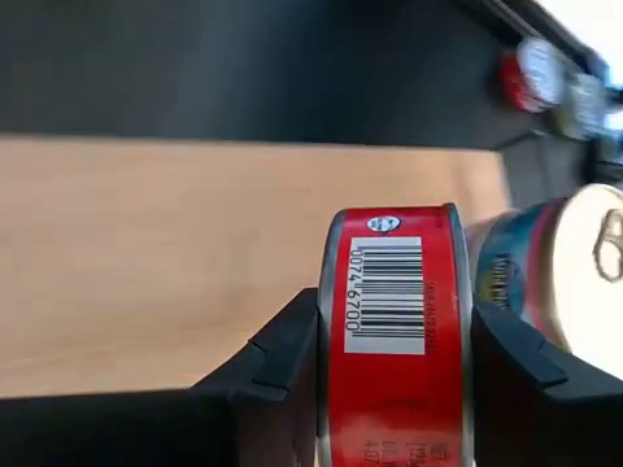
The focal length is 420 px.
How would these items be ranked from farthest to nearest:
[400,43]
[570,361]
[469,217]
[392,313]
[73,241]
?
[400,43] > [469,217] > [73,241] > [392,313] > [570,361]

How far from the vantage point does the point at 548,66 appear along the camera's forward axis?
0.512m

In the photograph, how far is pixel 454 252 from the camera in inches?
3.75

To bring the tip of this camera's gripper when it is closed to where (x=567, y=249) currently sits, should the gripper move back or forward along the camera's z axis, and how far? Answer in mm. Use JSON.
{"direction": "forward", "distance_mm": 45}

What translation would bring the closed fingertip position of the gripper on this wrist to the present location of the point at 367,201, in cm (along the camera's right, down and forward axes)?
(0.9, -3.5, 10.9)

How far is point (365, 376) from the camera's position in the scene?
0.084 m

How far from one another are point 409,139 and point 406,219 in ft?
1.150

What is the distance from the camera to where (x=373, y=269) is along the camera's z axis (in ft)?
0.314

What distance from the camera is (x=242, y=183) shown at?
0.189m

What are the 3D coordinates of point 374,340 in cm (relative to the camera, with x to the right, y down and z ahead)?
(1.3, 2.2, 8.6)

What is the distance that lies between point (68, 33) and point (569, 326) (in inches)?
14.15

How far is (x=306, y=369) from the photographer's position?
0.071 metres

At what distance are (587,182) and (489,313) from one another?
0.613m

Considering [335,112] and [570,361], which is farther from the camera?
[335,112]

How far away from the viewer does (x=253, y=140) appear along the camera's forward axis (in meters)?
0.359

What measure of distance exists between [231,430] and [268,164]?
0.165 metres

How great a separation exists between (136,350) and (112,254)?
37 millimetres

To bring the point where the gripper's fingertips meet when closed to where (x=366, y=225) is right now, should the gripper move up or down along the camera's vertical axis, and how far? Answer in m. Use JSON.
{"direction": "up", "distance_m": 0.021}

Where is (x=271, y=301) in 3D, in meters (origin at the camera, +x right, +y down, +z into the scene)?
(-0.017, 0.030, 0.186)

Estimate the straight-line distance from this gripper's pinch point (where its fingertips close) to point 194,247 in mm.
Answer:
96

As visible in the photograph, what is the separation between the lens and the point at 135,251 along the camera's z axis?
6.53 inches

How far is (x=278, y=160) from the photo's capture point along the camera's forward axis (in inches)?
7.81

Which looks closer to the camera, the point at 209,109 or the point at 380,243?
the point at 380,243

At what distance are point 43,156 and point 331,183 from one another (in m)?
0.117

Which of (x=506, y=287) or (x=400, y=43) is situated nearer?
(x=506, y=287)

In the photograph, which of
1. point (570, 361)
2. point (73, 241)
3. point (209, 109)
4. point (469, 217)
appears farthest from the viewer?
point (209, 109)

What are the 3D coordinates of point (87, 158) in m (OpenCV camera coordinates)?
(-0.083, -0.028, 0.164)
